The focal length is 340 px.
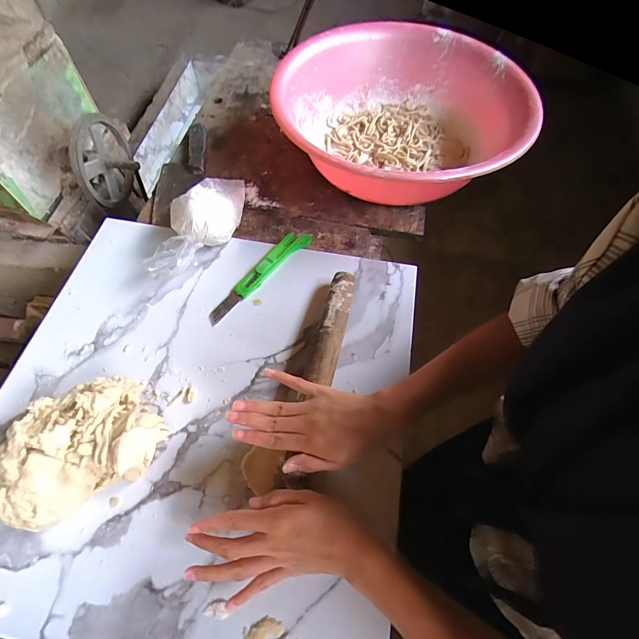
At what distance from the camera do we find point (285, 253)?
517 mm

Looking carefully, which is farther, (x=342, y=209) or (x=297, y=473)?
(x=342, y=209)

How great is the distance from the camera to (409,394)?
365 mm

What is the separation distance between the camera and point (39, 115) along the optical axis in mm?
736

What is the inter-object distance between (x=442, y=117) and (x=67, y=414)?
30.14 inches

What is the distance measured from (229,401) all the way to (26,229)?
69.7cm

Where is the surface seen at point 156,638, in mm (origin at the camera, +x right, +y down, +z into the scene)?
(-153, 299, 325)

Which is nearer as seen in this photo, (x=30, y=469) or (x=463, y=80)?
(x=30, y=469)

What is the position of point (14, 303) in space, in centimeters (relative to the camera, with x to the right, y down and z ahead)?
(-79.7, -4.2, 90.9)

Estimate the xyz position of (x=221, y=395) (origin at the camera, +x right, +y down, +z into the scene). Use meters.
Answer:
(-0.120, 0.094, 0.427)

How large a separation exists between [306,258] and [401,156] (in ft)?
0.892

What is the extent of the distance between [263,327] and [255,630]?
1.036ft

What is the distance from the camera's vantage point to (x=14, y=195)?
707mm

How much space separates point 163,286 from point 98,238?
14.1cm

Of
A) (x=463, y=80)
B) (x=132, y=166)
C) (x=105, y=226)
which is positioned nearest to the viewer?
(x=105, y=226)

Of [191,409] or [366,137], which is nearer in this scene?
[191,409]

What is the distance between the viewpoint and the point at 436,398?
0.369 m

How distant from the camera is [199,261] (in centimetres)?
51.7

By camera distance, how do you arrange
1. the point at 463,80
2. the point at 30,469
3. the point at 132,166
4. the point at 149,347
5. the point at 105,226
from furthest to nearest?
the point at 132,166
the point at 463,80
the point at 105,226
the point at 149,347
the point at 30,469

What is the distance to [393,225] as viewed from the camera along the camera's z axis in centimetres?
56.4

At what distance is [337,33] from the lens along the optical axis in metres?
0.619

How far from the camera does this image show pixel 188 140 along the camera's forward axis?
2.092 ft

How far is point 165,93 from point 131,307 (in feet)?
5.824
